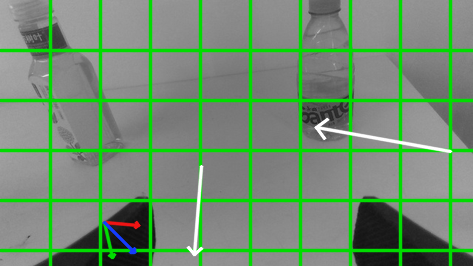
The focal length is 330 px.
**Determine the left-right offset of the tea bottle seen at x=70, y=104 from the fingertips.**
7.8 inches left

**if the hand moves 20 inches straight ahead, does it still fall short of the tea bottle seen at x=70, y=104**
no

